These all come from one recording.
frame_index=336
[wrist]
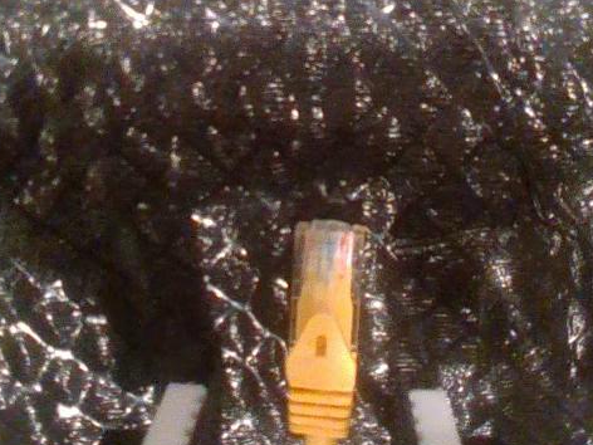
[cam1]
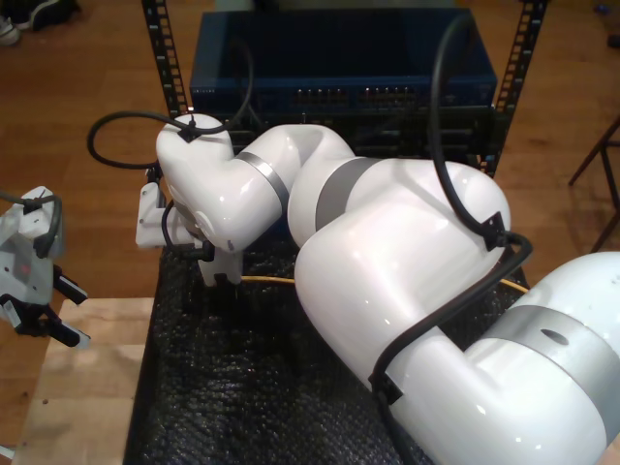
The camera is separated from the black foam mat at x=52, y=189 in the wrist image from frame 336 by 4.9 inches.
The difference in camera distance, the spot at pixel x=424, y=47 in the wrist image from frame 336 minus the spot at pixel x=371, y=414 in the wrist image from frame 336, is -1.0 inches.
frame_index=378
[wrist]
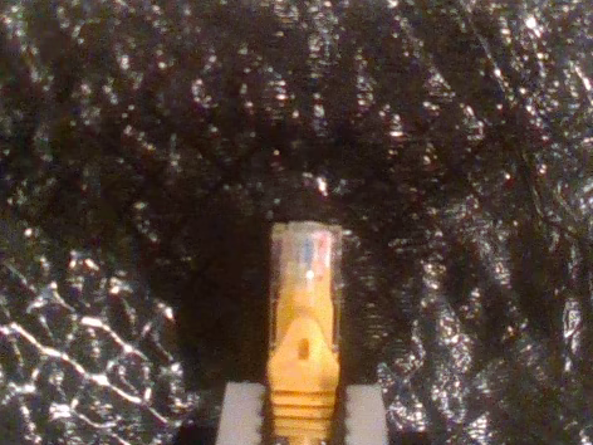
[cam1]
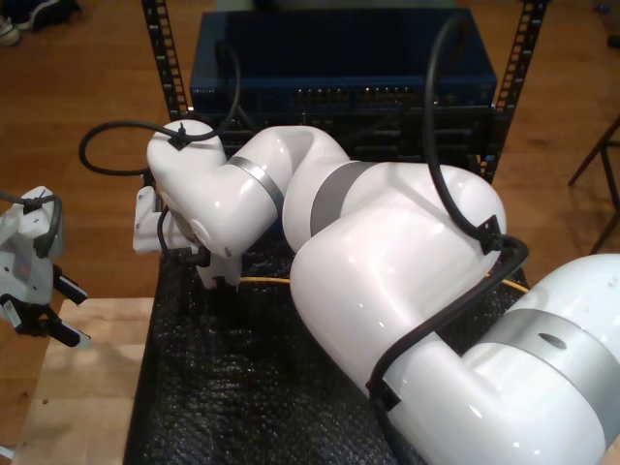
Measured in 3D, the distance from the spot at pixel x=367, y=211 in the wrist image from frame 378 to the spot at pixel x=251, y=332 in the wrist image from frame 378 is 1.2 inches.
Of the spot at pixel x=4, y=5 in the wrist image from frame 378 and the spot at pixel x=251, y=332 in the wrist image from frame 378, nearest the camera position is the spot at pixel x=4, y=5 in the wrist image from frame 378.
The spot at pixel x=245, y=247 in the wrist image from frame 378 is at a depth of 5.2 inches.
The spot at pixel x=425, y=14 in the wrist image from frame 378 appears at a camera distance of 4.8 inches.
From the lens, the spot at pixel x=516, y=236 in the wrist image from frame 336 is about 5.5 inches away.
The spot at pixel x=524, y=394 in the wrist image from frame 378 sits 6.1 inches from the camera.
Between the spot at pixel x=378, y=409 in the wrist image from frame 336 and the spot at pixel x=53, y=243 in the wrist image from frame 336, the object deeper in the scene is the spot at pixel x=378, y=409 in the wrist image from frame 336.
